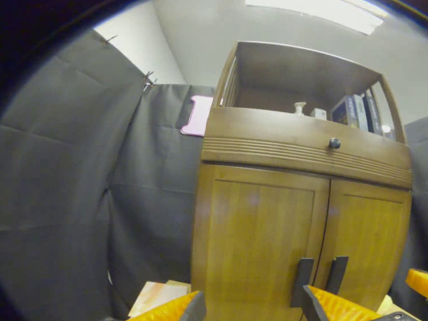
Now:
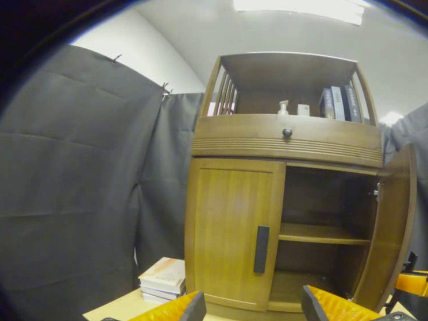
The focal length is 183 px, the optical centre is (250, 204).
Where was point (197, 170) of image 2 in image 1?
[211, 179]
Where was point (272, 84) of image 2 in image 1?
[280, 83]
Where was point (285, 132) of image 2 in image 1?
[333, 143]
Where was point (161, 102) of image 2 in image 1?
[143, 92]
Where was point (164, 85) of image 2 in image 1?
[149, 73]
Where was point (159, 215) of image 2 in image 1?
[135, 228]
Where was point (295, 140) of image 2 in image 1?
[337, 154]
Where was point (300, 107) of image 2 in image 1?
[317, 111]
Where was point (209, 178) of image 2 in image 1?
[231, 193]
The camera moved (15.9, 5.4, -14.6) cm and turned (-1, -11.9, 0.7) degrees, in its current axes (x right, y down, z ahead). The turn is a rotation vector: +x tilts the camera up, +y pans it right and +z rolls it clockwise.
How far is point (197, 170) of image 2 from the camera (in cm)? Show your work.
In image 1: (211, 179)
Lens distortion: too large to triangulate
Depth by eye ≈ 53.2 cm
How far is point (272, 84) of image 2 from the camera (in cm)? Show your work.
In image 1: (280, 83)
Lens distortion: too large to triangulate
Depth by eye ≈ 78.0 cm
